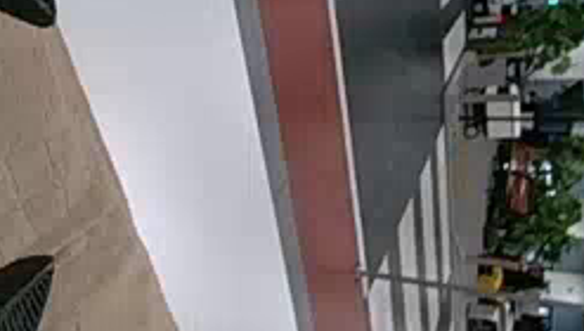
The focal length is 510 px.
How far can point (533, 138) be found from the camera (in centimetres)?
1149.8

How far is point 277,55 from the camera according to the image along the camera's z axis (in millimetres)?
2873

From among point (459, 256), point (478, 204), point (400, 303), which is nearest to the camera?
point (400, 303)

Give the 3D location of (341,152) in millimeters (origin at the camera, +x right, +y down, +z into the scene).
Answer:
(307, -85, 3278)

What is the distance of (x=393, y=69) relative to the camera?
4349 mm

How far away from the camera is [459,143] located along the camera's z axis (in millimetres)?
7377

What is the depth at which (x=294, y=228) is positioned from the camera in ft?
11.274

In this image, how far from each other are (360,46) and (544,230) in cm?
750.9

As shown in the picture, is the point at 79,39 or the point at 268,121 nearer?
the point at 79,39

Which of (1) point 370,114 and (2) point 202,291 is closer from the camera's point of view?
(2) point 202,291

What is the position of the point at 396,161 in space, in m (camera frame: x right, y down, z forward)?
(0.880, -0.035, 4.472)

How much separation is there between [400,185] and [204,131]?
429.4 cm

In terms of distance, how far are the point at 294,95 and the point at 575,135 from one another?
1019.6cm

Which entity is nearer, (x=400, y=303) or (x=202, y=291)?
(x=202, y=291)

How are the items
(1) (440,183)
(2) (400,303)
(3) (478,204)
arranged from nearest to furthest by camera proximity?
(2) (400,303), (1) (440,183), (3) (478,204)

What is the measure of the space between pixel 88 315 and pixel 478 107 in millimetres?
6800

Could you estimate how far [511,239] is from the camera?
9.718m

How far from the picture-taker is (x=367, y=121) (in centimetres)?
373.5

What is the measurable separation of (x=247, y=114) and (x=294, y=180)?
2758 mm

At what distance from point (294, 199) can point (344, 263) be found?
57.0 centimetres

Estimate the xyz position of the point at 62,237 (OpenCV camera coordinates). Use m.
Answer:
(-0.153, 0.048, 0.331)

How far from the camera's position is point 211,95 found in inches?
19.51

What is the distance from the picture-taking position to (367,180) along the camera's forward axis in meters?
3.773
